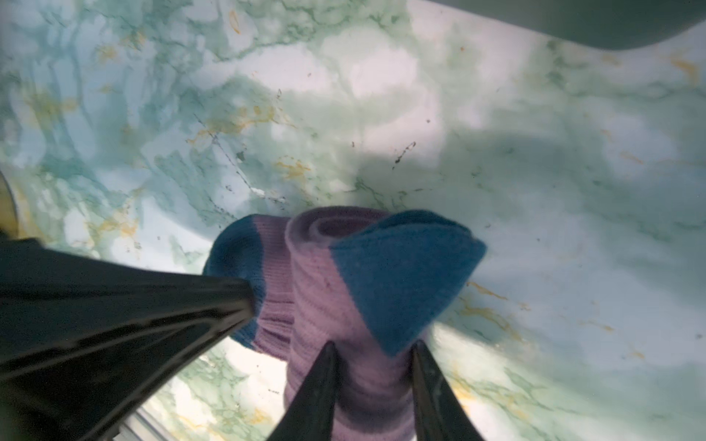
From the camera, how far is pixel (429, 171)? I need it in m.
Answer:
~0.108 meters
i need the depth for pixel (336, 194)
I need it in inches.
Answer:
~5.0 inches
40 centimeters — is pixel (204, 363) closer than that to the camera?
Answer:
yes
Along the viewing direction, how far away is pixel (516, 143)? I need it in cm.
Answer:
~9.5 centimeters
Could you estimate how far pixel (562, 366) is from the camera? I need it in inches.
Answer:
~3.9 inches
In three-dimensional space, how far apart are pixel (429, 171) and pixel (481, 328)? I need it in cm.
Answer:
~6.9 centimeters
